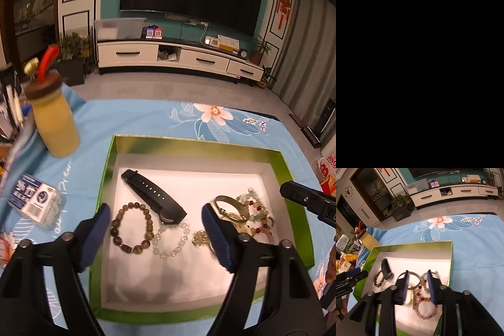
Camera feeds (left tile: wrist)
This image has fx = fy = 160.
(1) Kindly provide the distance between the yellow bottle near <57, 124> and the black watch near <153, 194>.
A: 28.1 cm B: 18.0 cm
Solution: B
(2) How much farther into the scene does the spot at <246, 130> lie than the green-rimmed box near <194, 143>?
A: 9.8 cm B: 3.5 cm C: 16.4 cm D: 5.9 cm
Solution: C
(3) How far is the spot at <246, 130> located from the green-rimmed box near <194, 143>?
A: 24.5 cm B: 45.6 cm
Solution: A
